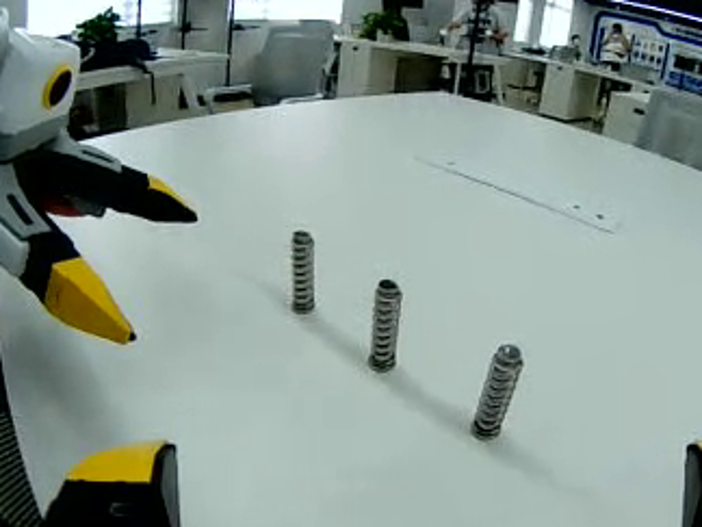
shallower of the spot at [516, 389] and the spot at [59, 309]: the spot at [59, 309]
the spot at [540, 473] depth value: 0.208m
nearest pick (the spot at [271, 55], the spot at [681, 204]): the spot at [681, 204]
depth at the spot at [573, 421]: 0.238m
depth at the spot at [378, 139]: 0.753m
